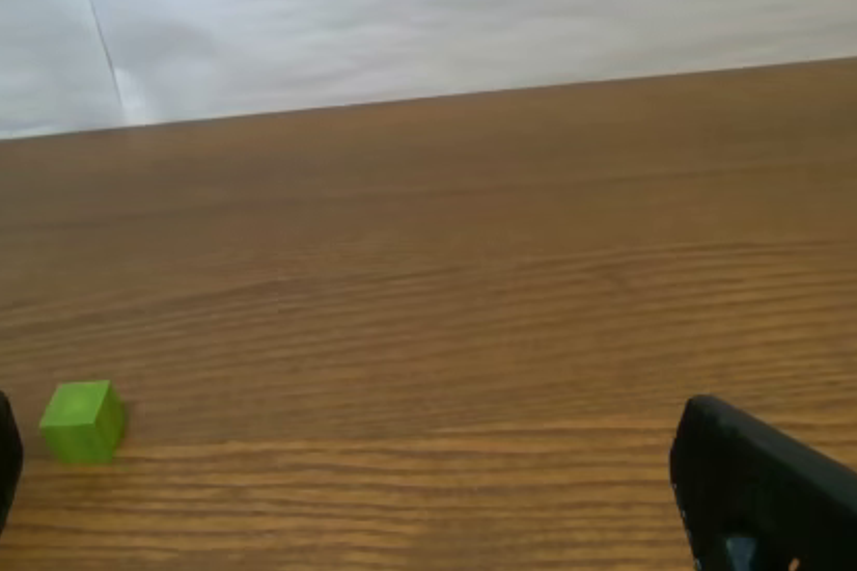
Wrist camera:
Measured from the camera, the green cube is 31.4 centimetres away.
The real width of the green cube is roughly 3.9 centimetres.
